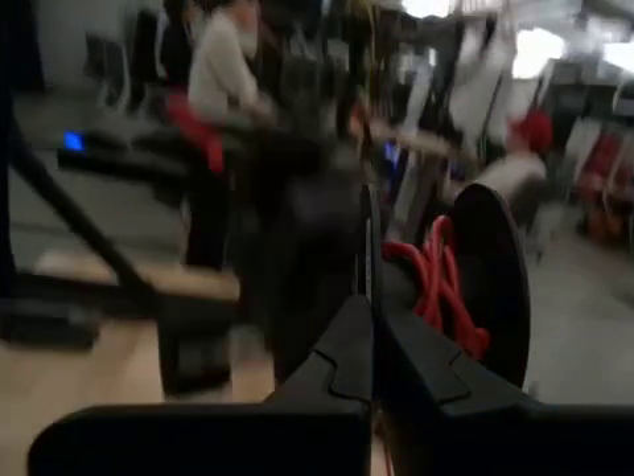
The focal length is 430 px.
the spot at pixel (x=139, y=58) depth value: 3.536m
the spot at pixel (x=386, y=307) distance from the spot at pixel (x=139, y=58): 4.018m
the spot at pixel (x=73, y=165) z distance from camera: 0.943m
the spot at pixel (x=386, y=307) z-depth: 0.096m
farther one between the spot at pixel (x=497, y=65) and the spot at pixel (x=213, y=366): the spot at pixel (x=497, y=65)
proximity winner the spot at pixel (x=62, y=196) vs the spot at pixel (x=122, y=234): the spot at pixel (x=62, y=196)
